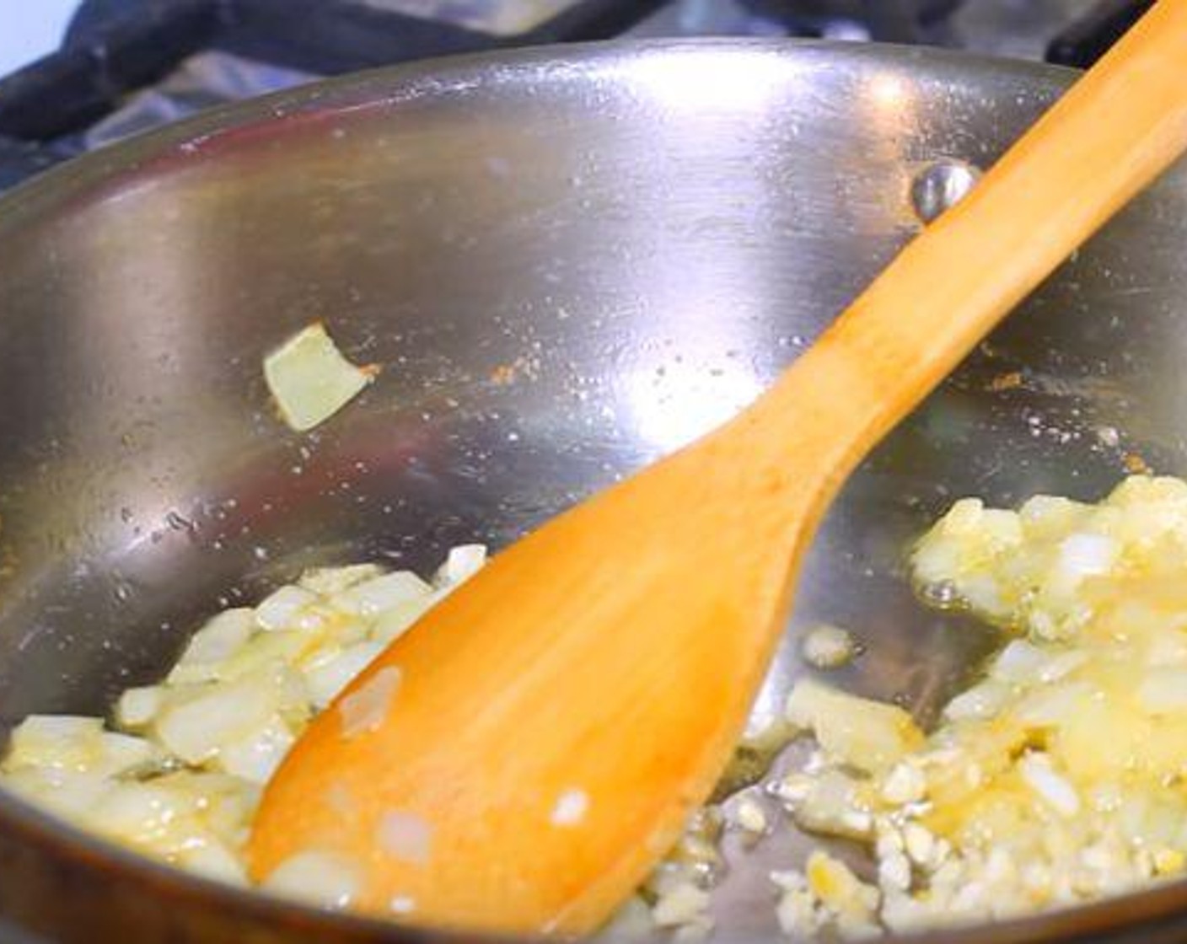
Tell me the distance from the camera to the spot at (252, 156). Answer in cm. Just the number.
45.3
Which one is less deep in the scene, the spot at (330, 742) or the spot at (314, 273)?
spot at (330, 742)
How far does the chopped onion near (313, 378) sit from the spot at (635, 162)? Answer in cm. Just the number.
5.6
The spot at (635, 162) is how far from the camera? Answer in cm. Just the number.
47.5
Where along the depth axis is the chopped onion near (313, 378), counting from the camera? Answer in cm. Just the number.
47.1
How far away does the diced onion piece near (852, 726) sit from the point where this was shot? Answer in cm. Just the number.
42.9
